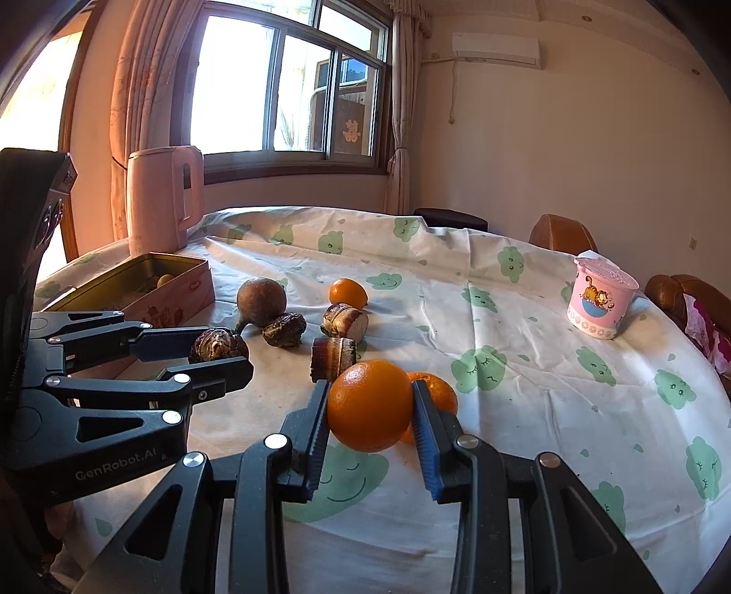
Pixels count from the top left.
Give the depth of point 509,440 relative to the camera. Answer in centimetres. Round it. approx. 15 cm
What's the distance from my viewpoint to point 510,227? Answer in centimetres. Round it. approx. 212 cm
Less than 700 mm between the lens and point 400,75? no
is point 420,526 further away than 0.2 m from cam no
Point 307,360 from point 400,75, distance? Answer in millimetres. approx. 2477 mm
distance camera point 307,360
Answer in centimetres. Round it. approx. 22 cm
